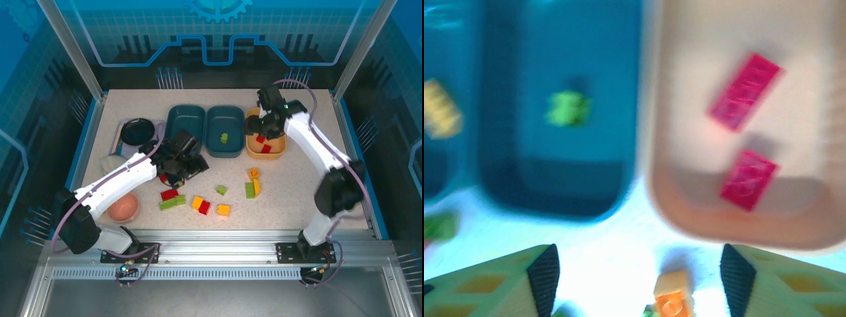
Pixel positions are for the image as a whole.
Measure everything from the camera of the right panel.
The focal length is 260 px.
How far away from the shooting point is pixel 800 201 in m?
0.233

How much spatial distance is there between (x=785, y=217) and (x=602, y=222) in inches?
7.10

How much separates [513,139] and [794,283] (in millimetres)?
289

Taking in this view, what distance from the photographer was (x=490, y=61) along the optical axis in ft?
0.837

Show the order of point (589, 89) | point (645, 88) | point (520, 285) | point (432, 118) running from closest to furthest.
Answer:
point (520, 285) < point (645, 88) < point (589, 89) < point (432, 118)

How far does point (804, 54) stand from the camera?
0.229m

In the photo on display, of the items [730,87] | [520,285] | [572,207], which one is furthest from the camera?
[572,207]

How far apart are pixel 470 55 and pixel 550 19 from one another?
3.78 inches

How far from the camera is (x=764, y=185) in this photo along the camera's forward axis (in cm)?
21.7

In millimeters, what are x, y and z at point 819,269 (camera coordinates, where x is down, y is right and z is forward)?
(29, 50, 69)

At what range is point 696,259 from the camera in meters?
0.260

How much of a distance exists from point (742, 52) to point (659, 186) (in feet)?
0.489

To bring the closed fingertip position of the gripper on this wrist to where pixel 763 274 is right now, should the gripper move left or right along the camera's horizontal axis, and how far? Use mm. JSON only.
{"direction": "right", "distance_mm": 32}

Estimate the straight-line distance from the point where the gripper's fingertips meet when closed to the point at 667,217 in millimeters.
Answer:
118

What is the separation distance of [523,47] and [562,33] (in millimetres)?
48

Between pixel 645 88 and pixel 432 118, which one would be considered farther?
pixel 432 118

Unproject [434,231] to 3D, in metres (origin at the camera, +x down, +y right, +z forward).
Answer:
(0.084, -0.244, 0.308)

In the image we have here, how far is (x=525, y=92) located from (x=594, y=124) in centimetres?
9.3

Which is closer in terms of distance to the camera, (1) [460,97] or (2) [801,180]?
(2) [801,180]

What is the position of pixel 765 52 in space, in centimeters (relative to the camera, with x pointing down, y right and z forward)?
(-10.0, 12.0, 23.7)

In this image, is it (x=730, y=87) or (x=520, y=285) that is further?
(x=730, y=87)

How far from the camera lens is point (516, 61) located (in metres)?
0.284

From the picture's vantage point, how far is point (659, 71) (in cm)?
21.7

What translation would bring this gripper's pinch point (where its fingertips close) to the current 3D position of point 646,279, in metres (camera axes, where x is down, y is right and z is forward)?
(0.091, 0.010, 0.179)

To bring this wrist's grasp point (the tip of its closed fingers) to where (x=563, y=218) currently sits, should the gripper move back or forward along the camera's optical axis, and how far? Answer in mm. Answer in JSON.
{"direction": "forward", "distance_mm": 128}

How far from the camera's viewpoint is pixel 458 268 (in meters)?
0.329

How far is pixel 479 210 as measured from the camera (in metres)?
0.319
